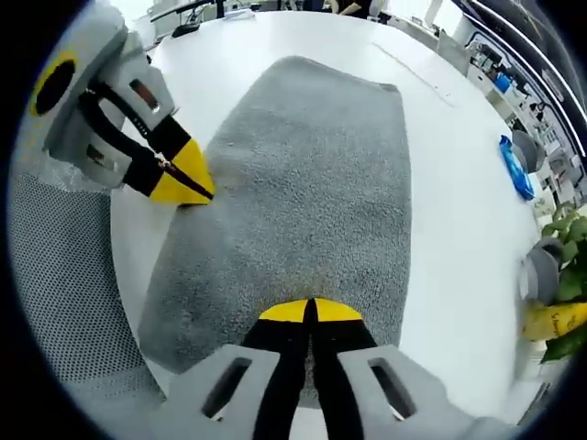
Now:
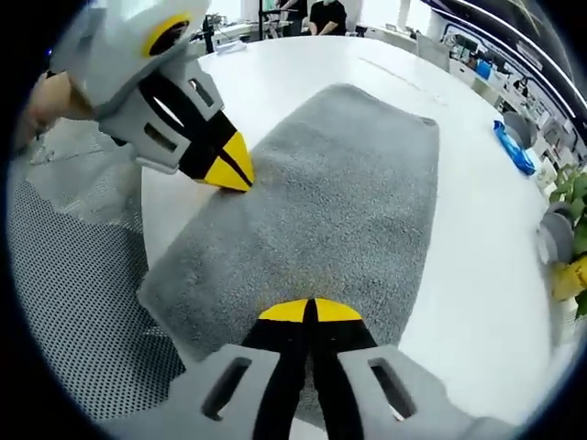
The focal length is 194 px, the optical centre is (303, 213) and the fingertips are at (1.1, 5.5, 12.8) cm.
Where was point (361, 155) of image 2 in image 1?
[326, 135]
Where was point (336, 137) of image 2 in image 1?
[295, 118]
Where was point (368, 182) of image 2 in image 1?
[339, 165]
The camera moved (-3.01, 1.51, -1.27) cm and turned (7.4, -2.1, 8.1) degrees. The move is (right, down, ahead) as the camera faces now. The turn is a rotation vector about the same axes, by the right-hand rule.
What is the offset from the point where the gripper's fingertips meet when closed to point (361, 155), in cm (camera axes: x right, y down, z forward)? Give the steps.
Same point in image 1: (326, 135)
Lens distortion: too large to triangulate
Depth by eye ≈ 18.3 cm
Right of the camera ≈ 5.8 cm
Down from the camera ≈ -5.8 cm
Offset = (right, down, depth) - fingertips = (5.8, -5.8, 18.3) - (1.1, 5.5, 12.8) = (4.7, -11.3, 5.5) cm
If I closed now, would that point be between the fingertips? no
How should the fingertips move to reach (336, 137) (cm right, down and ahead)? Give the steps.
Same point in image 1: (295, 118)
Lens distortion: too large to triangulate
Depth by eye ≈ 18.9 cm
Right of the camera ≈ 3.3 cm
Down from the camera ≈ -8.0 cm
Offset = (right, down, depth) - fingertips = (3.3, -8.0, 18.9) - (1.1, 5.5, 12.8) = (2.2, -13.5, 6.1) cm
If I closed now, would that point be between the fingertips? no
